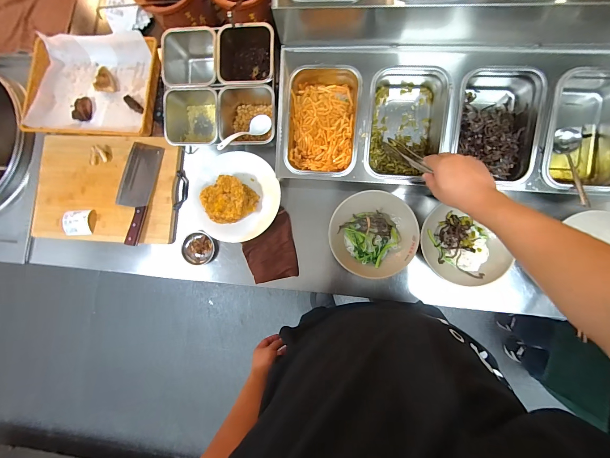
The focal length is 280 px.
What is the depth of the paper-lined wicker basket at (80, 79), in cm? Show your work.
Edge pixels: (28, 81), (158, 81)
Real size across the line of sight ≈ 35.1 cm
Size in pixels = 158 − 28 = 130 px
Depth = focal length × real size ÷ size in pixels = 280 × 35.1 ÷ 130 = 75.6 cm
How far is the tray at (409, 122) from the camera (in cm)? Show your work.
Edge pixels: (409, 66), (409, 182)
Real size across the line of sight ≈ 26.8 cm
Size in pixels = 182 − 66 = 116 px
Depth = focal length × real size ÷ size in pixels = 280 × 26.8 ÷ 116 = 64.7 cm
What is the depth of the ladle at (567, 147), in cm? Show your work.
Edge pixels: (576, 127), (583, 206)
Real size across the line of sight ≈ 17.6 cm
Size in pixels = √((583 − 576)² + (206 − 127)²) = 79 px
Depth = focal length × real size ÷ size in pixels = 280 × 17.6 ÷ 79 = 62.4 cm
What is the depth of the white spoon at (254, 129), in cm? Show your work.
Edge pixels: (216, 147), (271, 119)
Real size across the line of sight ≈ 15.8 cm
Size in pixels = √((271 − 216)² + (147 − 119)²) = 62 px
Depth = focal length × real size ÷ size in pixels = 280 × 15.8 ÷ 62 = 71.4 cm
